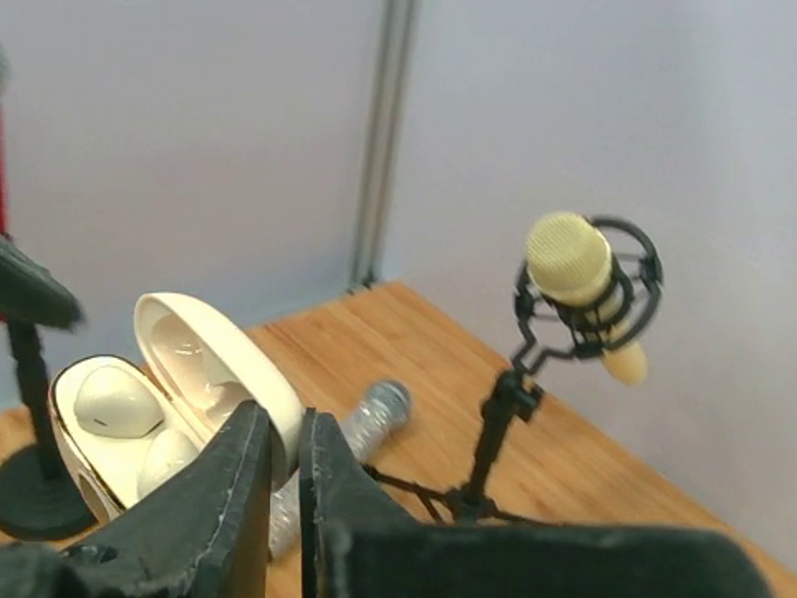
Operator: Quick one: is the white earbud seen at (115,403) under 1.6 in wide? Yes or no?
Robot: Yes
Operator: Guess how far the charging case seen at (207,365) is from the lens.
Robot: Approximately 15.1 cm.
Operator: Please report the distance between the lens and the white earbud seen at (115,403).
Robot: Approximately 14.5 cm.
